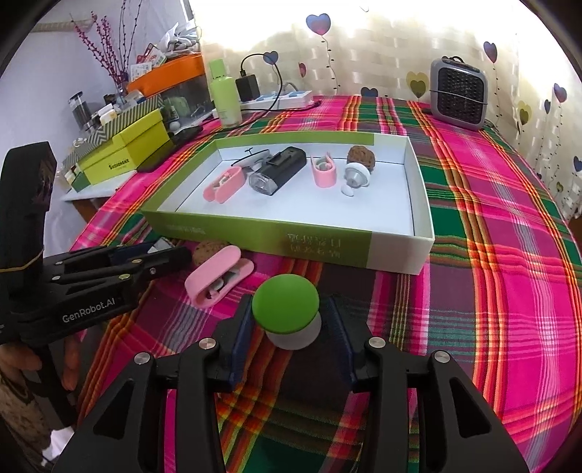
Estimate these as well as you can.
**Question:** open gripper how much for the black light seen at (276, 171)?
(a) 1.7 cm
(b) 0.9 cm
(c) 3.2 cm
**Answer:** c

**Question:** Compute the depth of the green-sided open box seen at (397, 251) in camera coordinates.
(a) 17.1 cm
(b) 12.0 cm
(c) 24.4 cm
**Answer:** b

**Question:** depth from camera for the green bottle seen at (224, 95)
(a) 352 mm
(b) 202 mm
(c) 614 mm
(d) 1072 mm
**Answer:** a

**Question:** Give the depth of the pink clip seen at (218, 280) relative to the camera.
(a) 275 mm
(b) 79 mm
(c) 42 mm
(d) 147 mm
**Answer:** d

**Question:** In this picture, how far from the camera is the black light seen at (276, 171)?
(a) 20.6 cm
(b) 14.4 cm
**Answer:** a

